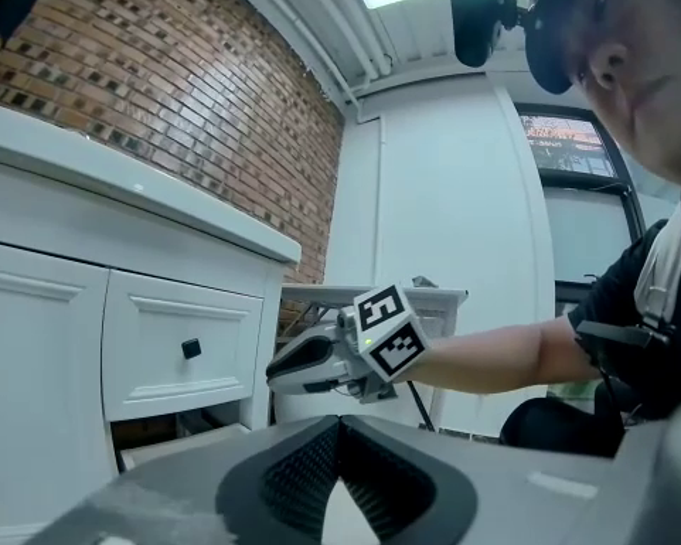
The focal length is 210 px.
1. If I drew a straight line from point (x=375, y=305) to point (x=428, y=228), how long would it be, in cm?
99 centimetres
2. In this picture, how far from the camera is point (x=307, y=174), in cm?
121 centimetres
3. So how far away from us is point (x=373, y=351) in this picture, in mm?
195 millimetres
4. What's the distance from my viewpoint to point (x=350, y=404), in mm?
574 millimetres
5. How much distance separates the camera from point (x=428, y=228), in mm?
1088 millimetres
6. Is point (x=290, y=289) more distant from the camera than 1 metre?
no
